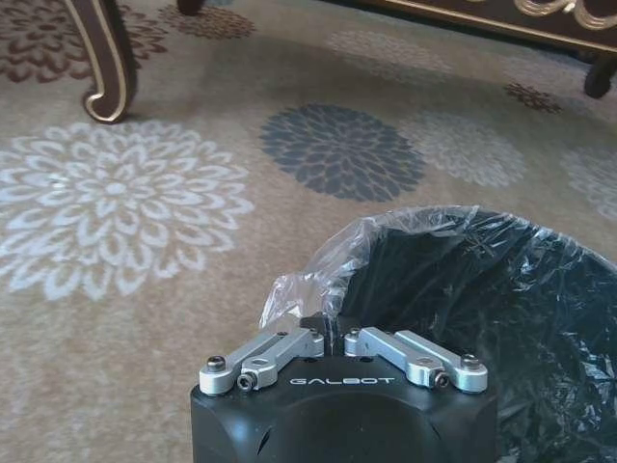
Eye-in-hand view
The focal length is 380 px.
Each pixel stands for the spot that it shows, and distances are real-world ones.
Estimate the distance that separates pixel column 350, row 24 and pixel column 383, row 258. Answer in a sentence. I get 1523 mm.
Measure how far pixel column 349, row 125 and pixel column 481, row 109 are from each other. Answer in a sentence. They're about 499 mm apart.
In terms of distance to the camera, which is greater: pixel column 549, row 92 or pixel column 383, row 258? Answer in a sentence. Pixel column 549, row 92 is the farther one.
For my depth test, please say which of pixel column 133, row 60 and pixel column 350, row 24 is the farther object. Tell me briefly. Farther: pixel column 350, row 24
